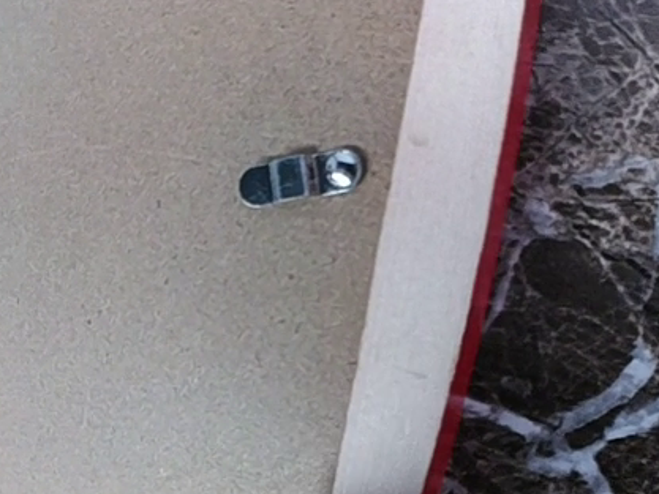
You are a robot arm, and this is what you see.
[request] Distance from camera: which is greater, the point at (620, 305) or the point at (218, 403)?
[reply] Of the point at (620, 305) and the point at (218, 403), the more distant from the viewpoint is the point at (218, 403).
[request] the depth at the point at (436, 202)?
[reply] The estimated depth of the point at (436, 202) from the camera is 0.085 meters.
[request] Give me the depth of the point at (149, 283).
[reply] The point at (149, 283) sits 0.116 meters from the camera.
